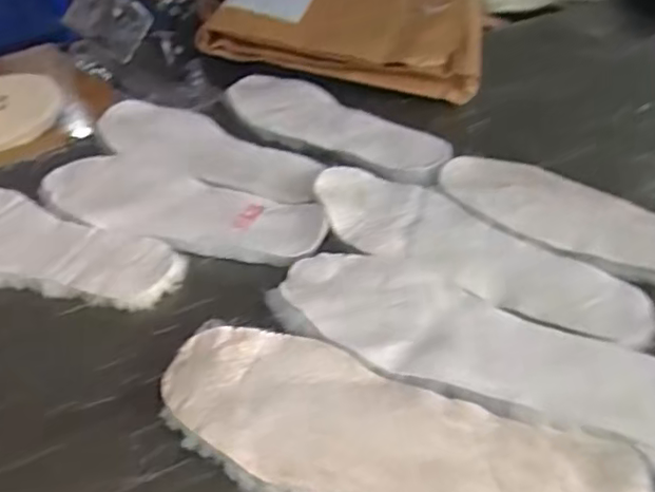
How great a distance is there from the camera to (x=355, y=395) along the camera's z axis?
1.172 ft

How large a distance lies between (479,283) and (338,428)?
14.5cm

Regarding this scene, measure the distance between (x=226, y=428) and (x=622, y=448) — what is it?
20.3cm

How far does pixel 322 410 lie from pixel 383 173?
24.3cm

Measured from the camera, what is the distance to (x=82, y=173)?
1.860ft

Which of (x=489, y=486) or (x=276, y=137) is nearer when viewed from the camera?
(x=489, y=486)

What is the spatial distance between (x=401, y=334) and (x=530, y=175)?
20.6 centimetres

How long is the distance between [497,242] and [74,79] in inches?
22.00

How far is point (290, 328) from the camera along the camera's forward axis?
397 mm

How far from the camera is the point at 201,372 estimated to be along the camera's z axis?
0.374 m

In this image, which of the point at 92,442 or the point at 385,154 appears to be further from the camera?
the point at 385,154

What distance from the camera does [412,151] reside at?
0.558 meters

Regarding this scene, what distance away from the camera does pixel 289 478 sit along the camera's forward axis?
316mm

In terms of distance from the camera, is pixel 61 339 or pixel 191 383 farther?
pixel 61 339

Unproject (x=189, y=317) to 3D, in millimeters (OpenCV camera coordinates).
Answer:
(-95, 49, 441)

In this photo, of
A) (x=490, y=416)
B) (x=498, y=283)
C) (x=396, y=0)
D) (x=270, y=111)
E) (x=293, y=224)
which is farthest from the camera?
(x=396, y=0)

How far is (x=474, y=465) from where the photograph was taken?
31.6 centimetres

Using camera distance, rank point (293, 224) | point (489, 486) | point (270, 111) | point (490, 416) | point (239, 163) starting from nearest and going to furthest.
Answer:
point (489, 486)
point (490, 416)
point (293, 224)
point (239, 163)
point (270, 111)

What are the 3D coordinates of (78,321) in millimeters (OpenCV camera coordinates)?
(-172, 52, 443)

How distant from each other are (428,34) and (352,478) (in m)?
0.543

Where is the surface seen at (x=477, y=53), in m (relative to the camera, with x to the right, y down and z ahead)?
(0.163, -0.210, 0.696)

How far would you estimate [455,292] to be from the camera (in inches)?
16.36

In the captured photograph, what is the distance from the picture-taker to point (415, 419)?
33.9 centimetres
